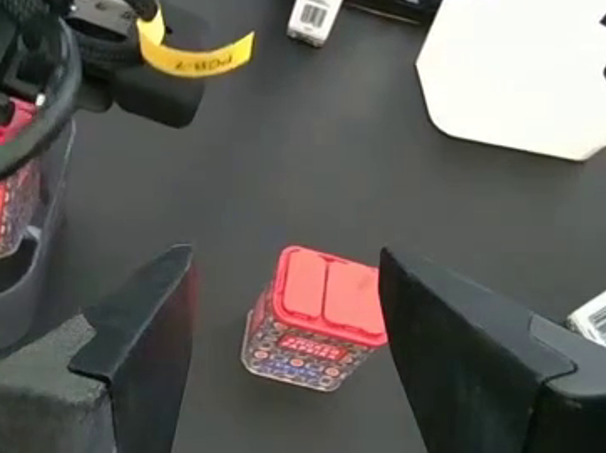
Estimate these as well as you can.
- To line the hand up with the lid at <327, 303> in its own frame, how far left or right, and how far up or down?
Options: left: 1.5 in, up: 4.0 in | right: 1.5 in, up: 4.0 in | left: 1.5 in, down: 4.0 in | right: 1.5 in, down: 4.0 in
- right: 1.5 in, down: 4.0 in
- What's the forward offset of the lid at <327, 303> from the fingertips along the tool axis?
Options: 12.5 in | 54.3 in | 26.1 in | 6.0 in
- 6.0 in
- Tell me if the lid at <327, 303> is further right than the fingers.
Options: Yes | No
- Yes
